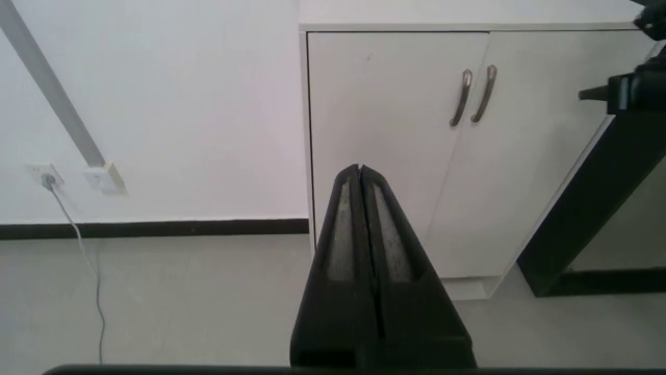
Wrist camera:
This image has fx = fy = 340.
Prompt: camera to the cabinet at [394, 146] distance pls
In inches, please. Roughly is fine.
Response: The depth is 21 in.

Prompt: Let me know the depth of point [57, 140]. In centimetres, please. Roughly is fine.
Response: 81 cm from the camera.

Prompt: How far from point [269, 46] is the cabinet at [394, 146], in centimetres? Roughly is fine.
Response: That's roughly 34 cm.

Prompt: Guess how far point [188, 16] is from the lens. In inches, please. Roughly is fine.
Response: Depth: 25 in.

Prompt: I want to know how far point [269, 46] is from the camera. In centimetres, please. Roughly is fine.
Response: The camera is 68 cm from point [269, 46].

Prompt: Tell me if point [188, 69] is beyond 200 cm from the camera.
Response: No.

